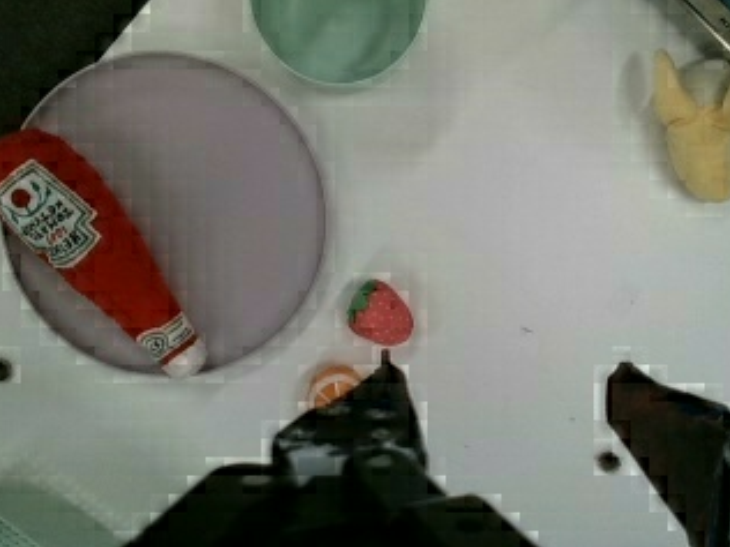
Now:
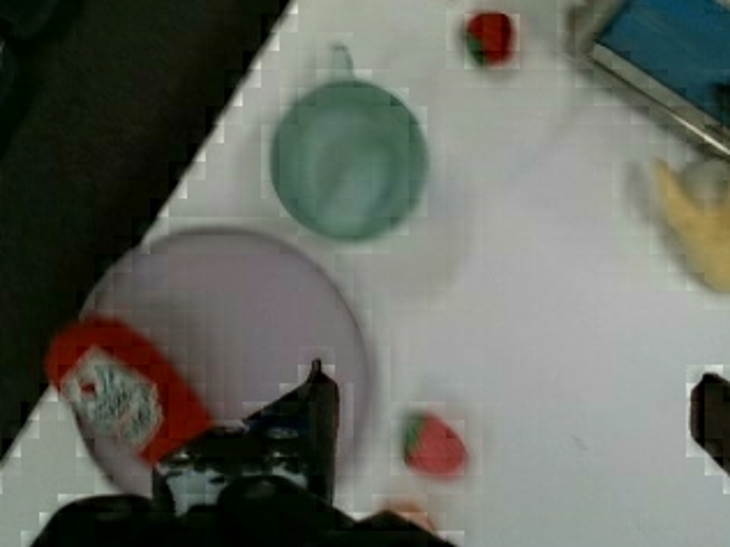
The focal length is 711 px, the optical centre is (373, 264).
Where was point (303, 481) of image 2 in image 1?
on the gripper
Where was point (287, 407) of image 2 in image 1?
on the gripper
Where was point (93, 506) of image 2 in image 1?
on the gripper
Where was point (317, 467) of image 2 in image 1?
on the gripper
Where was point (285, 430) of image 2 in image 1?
on the gripper
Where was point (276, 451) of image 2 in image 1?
on the gripper
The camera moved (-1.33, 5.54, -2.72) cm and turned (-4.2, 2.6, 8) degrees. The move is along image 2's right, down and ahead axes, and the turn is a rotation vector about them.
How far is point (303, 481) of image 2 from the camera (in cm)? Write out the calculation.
In image 1: it moves with the camera, so can't triangulate
Depth ≈ 10.8 cm
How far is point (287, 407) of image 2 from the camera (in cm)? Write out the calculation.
In image 1: it moves with the camera, so can't triangulate
Depth ≈ 13.4 cm
